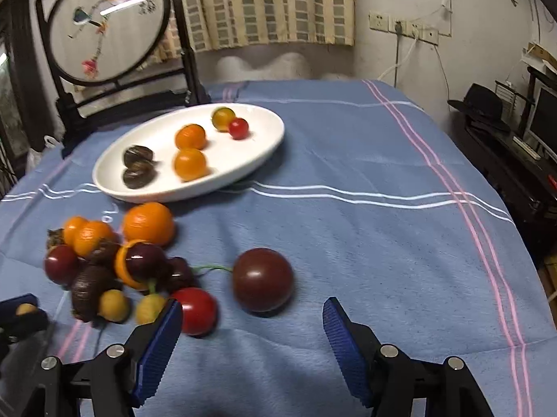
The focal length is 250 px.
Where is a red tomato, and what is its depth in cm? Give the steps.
Location: (199, 306)
Edges: (189, 287), (204, 334)
Size in pixels = sqrt((204 - 189)^2 + (334 - 287)^2) = 49 px
Actual size: about 3.0 cm
Depth = focal length * actual size / size in pixels = 250 * 3.0 / 49 = 15.3 cm
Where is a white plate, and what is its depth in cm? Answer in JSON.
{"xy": [154, 131], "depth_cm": 36.4}
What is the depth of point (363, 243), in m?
0.188
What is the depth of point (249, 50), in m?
0.859
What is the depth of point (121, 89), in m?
0.401
